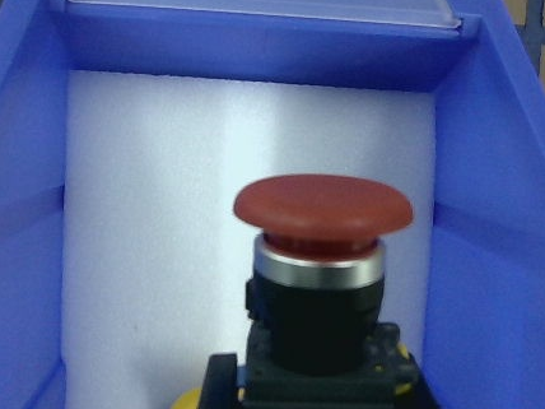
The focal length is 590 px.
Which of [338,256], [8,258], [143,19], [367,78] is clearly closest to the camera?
[338,256]

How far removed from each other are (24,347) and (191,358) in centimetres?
8.3

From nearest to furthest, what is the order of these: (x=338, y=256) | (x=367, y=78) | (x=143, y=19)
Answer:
(x=338, y=256) → (x=143, y=19) → (x=367, y=78)

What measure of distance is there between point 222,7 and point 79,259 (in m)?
0.134

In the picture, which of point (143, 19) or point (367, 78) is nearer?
point (143, 19)

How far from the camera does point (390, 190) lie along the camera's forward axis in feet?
0.481

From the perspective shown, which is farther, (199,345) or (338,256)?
(199,345)

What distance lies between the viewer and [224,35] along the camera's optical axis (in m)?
0.243

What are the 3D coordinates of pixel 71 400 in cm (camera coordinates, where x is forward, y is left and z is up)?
(28.6, 9.6, -9.3)

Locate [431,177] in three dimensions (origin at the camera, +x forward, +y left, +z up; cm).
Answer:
(28.8, -7.7, 1.3)

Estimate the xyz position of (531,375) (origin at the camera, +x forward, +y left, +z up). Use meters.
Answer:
(0.205, -0.088, -0.058)

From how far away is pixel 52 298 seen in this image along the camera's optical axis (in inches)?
10.41

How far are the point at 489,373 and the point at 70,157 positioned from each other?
201 millimetres

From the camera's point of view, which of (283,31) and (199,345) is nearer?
(283,31)

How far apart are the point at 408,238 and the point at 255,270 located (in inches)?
6.63

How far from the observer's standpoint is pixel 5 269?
0.682 ft

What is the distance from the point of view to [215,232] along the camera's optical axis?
283 millimetres

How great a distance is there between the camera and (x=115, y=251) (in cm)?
28.0

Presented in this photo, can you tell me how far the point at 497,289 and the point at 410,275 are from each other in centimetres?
6.7

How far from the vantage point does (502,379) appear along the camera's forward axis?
22.4 cm

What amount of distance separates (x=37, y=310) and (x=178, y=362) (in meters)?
0.075

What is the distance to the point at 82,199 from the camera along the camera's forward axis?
0.903 ft

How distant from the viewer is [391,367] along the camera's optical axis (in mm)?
139
